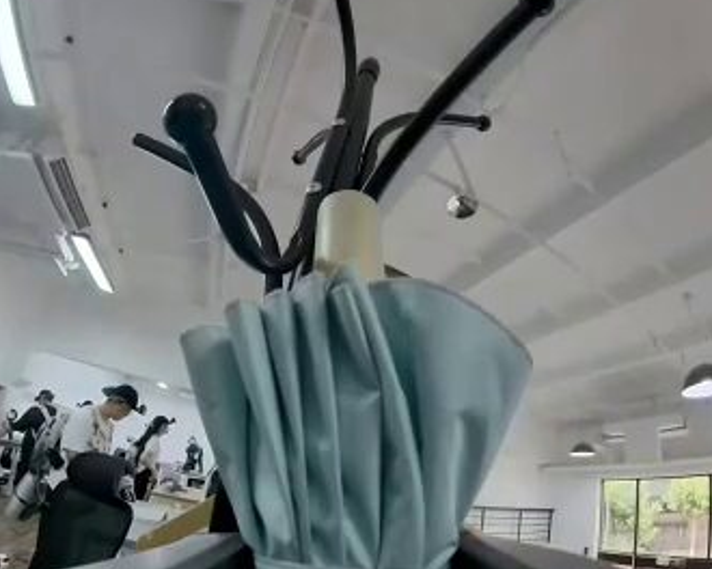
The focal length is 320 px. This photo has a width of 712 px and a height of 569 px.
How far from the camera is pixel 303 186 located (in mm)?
2937

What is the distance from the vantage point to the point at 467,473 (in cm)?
6.5

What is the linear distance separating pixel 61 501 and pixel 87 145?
2.909 metres

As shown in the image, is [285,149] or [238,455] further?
[285,149]

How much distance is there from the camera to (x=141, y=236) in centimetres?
352.2

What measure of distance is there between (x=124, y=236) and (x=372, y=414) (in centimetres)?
449.0

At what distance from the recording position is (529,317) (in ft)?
13.522

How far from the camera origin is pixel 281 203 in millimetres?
3114

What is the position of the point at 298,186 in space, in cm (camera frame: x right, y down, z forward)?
(-49.4, -87.6, 293.8)

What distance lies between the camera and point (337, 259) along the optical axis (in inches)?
4.61

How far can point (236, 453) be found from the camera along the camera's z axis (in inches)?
2.48

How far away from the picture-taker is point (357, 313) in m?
0.072

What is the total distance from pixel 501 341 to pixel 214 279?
4.452 m

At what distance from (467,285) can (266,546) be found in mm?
4064

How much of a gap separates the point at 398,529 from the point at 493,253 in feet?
12.178

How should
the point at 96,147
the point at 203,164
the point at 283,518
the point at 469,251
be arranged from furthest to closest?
1. the point at 469,251
2. the point at 96,147
3. the point at 203,164
4. the point at 283,518

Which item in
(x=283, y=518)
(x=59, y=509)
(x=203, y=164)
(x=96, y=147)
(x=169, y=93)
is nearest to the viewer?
(x=283, y=518)

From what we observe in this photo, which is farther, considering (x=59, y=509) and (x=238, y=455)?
(x=59, y=509)

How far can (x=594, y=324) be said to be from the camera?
12.228ft

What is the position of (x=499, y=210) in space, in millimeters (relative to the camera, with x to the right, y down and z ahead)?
(1302, -724, 2967)

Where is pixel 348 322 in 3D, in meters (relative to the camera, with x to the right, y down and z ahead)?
(-0.002, 0.008, 0.071)

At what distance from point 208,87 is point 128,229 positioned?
7.223 ft

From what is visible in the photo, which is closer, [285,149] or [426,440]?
[426,440]
